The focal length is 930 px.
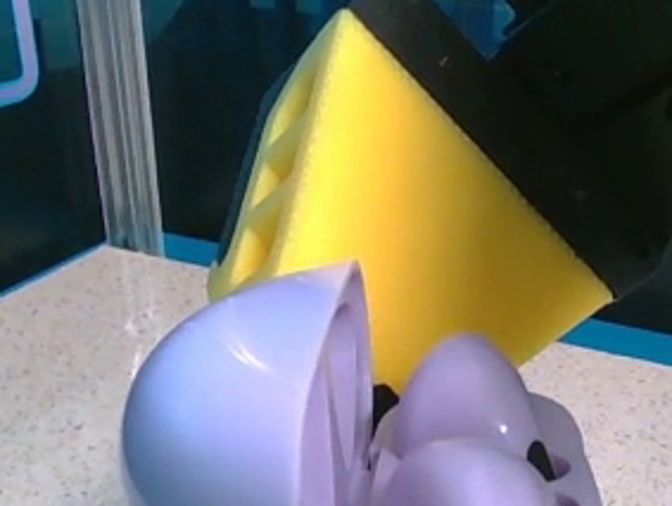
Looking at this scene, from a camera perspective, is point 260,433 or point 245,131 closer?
point 260,433

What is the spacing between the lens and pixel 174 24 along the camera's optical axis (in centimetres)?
84.3

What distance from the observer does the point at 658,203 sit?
144 millimetres

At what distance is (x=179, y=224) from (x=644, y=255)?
2.649 feet

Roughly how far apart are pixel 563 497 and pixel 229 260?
0.212ft

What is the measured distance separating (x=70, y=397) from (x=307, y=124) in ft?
1.838

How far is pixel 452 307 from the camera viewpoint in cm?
11.8

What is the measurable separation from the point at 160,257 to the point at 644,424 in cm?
46.0

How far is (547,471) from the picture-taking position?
7.8 centimetres

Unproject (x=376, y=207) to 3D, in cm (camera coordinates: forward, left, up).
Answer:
(11.8, -0.5, 0.6)

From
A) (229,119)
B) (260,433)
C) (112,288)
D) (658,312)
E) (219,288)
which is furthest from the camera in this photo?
(229,119)

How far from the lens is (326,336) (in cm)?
7.2

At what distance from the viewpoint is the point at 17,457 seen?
1.904 ft

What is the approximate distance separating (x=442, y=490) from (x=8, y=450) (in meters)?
0.574

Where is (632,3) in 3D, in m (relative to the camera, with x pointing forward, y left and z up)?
(0.128, -0.042, 0.035)

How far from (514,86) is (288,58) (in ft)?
2.225

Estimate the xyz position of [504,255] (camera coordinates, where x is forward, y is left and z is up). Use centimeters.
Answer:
(12.6, -2.3, 0.0)

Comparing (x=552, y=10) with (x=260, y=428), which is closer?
(x=260, y=428)

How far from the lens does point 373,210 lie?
0.117 m

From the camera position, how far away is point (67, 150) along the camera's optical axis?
86.5 centimetres

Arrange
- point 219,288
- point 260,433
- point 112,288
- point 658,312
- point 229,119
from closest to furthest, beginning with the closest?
point 260,433 → point 219,288 → point 658,312 → point 112,288 → point 229,119

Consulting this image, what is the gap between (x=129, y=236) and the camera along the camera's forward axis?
91.9 cm

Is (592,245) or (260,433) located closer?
(260,433)
